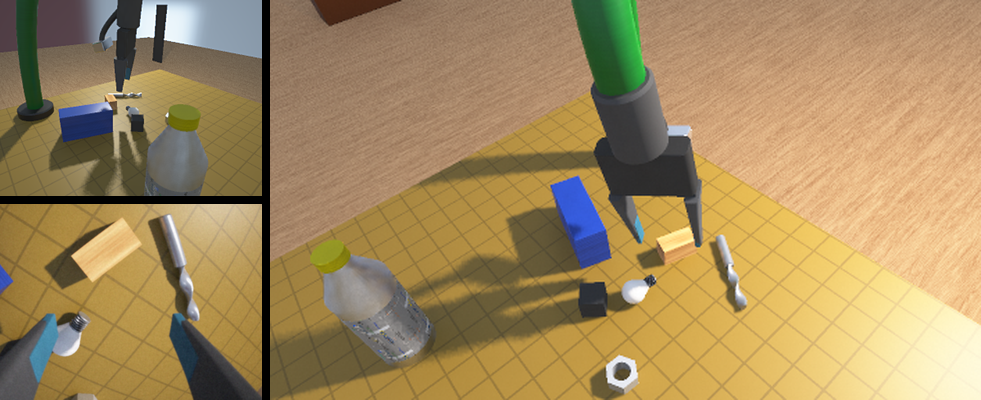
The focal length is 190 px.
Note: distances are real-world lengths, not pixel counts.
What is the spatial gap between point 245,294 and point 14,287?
0.847 feet

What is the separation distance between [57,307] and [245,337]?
9.64 inches

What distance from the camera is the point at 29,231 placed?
14.0 centimetres

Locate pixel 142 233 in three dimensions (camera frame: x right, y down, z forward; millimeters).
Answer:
(11, -61, 163)

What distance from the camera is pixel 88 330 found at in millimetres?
181

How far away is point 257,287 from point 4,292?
0.292 metres

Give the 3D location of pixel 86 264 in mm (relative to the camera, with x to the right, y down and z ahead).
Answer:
(-32, -27, 134)

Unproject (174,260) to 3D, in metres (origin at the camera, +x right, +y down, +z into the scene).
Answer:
(0.040, -0.037, 0.168)

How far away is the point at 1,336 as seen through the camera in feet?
0.537

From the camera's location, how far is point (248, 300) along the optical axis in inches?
8.52

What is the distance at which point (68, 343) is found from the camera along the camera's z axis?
152mm

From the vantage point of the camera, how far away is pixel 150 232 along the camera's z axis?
0.538 ft

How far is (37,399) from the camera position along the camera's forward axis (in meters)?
0.198

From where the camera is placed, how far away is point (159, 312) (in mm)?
191

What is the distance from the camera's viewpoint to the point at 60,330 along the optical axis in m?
0.154
